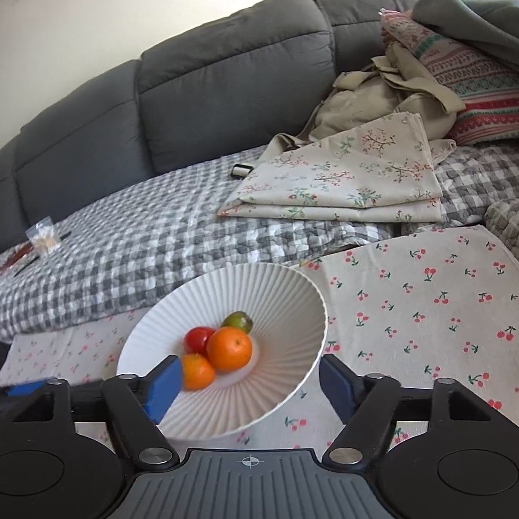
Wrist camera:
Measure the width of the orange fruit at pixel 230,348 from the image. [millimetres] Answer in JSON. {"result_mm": 42}
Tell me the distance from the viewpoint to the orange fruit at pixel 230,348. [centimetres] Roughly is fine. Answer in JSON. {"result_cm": 29}
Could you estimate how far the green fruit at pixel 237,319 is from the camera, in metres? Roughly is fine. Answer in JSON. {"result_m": 0.33}
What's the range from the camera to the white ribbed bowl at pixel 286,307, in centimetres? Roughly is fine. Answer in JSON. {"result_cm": 32}
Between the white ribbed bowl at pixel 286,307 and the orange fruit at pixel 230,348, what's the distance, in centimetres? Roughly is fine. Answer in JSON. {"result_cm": 7}
